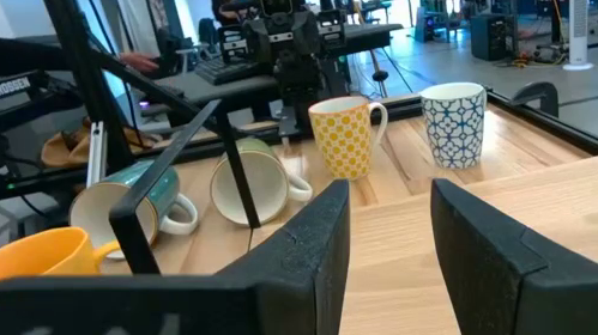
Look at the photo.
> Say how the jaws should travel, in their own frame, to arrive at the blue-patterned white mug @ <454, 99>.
0.11 metres right, 0.09 metres down, 0.39 metres forward
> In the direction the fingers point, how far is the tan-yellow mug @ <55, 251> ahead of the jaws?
about 0.18 metres
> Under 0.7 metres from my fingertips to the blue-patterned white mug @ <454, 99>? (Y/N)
Y
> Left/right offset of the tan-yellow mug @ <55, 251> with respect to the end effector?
0.27 metres left
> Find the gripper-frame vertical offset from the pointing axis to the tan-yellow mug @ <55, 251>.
0.17 metres down
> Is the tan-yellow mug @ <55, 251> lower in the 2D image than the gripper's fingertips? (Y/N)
Y
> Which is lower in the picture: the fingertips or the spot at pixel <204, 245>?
the spot at pixel <204, 245>
